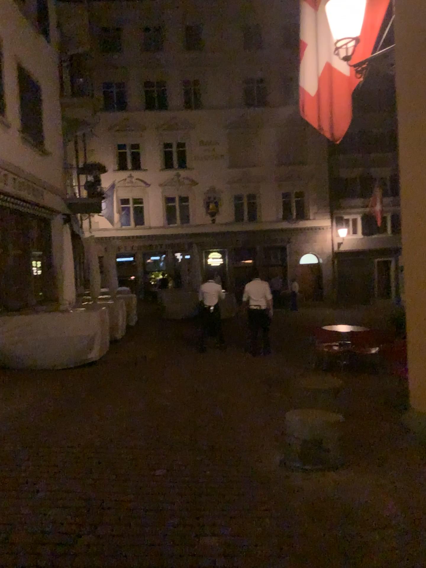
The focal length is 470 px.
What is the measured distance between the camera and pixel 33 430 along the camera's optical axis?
15.4 feet

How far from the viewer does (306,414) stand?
4.07 m

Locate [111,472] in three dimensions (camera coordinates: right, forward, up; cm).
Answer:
(-80, 371, -153)

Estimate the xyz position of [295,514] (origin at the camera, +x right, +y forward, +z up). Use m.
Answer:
(0.54, 3.06, -1.54)

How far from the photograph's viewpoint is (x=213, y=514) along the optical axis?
3100 mm

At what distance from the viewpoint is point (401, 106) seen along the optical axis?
4340mm

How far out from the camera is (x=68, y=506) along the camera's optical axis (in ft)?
10.5

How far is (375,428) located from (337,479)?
1.13 meters

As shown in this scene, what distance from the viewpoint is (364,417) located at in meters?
4.76

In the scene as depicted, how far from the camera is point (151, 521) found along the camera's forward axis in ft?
9.90

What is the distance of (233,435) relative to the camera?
4602mm

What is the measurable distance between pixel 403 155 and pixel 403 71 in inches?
29.0

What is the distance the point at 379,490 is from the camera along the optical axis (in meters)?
3.33

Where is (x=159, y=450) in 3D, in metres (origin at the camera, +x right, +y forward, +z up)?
(-0.46, 4.19, -1.53)
